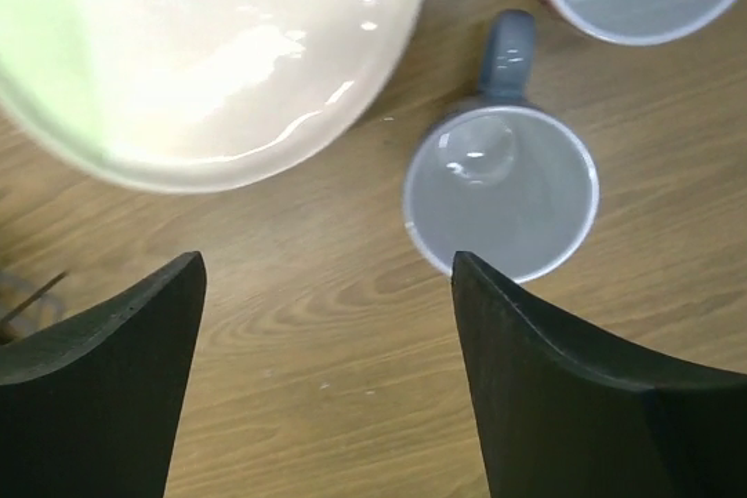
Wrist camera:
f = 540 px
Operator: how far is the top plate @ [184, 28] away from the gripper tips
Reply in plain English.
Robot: About 130 mm straight-line.
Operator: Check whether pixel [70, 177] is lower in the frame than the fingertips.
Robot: No.
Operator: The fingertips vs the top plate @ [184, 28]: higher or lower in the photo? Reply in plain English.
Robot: In the photo, the fingertips appear lower than the top plate @ [184, 28].
